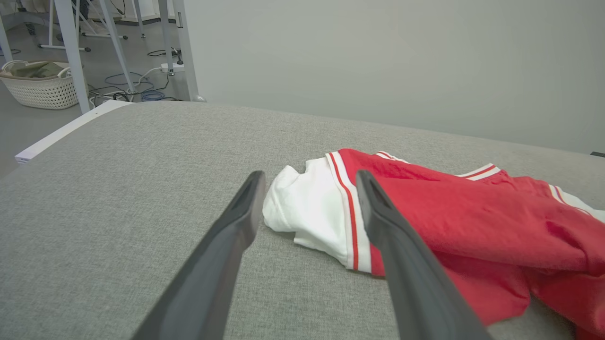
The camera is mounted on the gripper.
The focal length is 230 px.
How far away from the viewer does the surface at (324, 187) sit?
a) 2 inches
b) 9 inches
c) 4 inches
d) 1 inch
=> b
Straight-line distance, the surface at (324, 187) to the surface at (110, 213)?
a) 8 inches
b) 11 inches
c) 17 inches
d) 5 inches
=> a
From the camera's point of view, is the surface at (385, 322) or the surface at (64, 112) farther away?
a) the surface at (385, 322)
b) the surface at (64, 112)
=> b
Tell me the distance from the viewpoint to the surface at (71, 119).
a) 36 inches
b) 79 inches
c) 7 inches
d) 16 inches
=> a
does the surface at (85, 39) exceed 120 inches in distance from the camera
a) Yes
b) No
=> b
